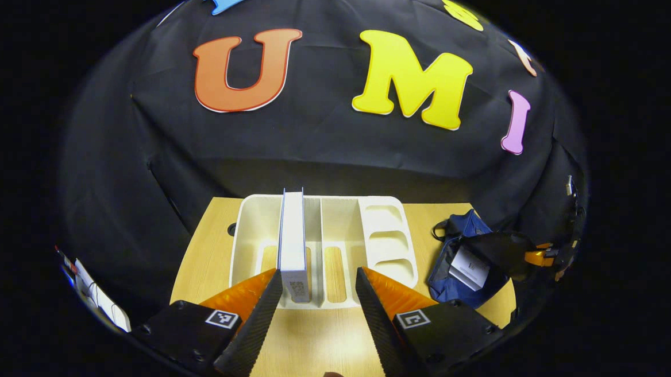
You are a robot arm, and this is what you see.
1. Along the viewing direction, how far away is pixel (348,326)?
0.273 meters
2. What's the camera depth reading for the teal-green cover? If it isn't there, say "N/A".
N/A
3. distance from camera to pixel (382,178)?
0.547 meters
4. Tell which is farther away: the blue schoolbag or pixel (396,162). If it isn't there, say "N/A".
Pixel (396,162)
